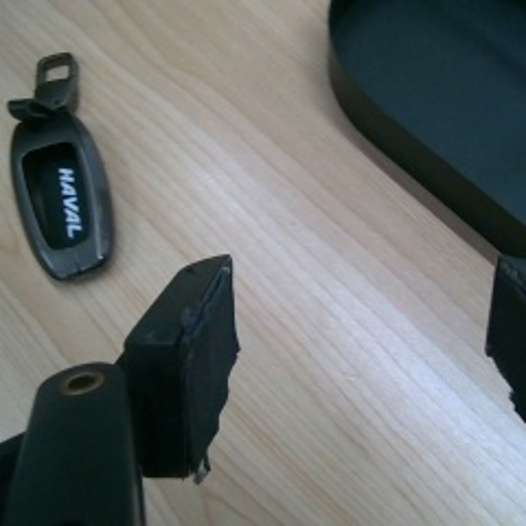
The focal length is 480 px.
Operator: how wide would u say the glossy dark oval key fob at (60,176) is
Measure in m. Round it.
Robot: 0.04 m
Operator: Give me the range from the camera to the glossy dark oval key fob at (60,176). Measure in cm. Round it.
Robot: 22 cm
